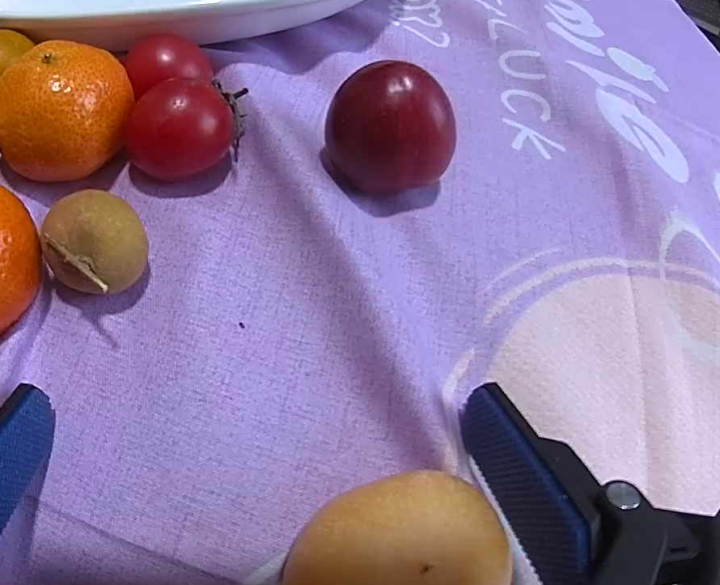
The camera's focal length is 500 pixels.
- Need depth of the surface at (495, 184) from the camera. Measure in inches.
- Somewhere near 6.6 inches.
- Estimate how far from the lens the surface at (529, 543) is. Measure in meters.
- That's 0.082 meters.
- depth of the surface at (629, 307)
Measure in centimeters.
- It's 15.2 centimeters away.
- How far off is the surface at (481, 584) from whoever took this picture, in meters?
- Roughly 0.077 meters from the viewpoint.
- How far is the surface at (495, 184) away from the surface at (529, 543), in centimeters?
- About 12.0 centimeters.
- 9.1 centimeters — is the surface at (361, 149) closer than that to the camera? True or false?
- false
